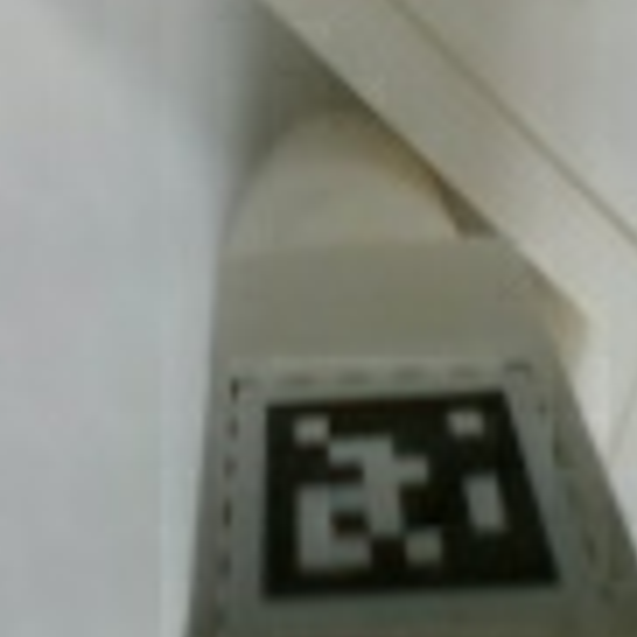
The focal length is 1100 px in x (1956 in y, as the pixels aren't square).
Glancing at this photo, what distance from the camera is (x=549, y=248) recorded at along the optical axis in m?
0.121

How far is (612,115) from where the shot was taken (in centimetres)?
11.9

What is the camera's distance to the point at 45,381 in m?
0.144

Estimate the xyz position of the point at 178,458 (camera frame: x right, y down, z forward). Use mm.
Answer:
(-19, 11, 148)

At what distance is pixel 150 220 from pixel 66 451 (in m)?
0.021

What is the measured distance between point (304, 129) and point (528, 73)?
0.108 feet

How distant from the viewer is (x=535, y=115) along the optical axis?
0.118 m

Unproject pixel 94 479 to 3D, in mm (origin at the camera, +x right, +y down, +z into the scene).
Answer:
(-30, 12, 147)

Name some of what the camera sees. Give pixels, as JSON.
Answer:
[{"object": "leg", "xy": [402, 556]}]

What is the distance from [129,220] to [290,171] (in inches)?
0.87

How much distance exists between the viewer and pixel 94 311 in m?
0.143

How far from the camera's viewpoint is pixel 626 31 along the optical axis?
0.386ft

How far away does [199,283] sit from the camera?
14.4 centimetres

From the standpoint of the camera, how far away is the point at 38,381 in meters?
0.144

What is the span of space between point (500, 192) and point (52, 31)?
56 millimetres
